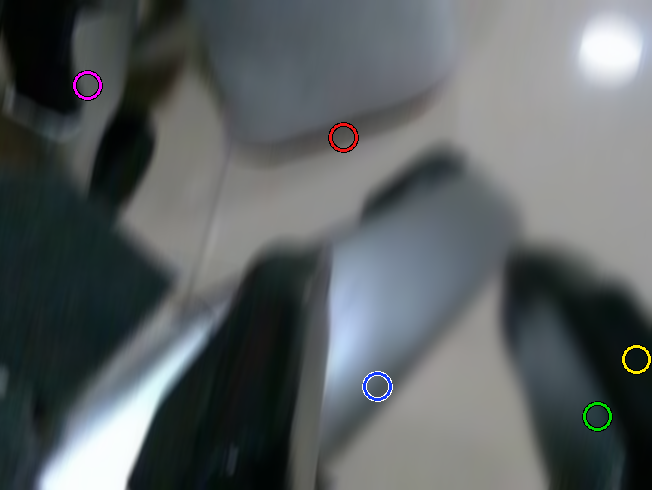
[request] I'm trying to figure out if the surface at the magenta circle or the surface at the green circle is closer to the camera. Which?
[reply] the surface at the green circle
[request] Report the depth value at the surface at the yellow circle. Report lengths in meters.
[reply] approximately 0.064 metres
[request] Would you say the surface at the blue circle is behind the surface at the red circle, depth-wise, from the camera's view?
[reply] no
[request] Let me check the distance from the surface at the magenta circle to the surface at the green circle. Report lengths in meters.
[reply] approximately 0.517 metres
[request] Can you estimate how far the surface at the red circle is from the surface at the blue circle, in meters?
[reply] approximately 0.497 metres
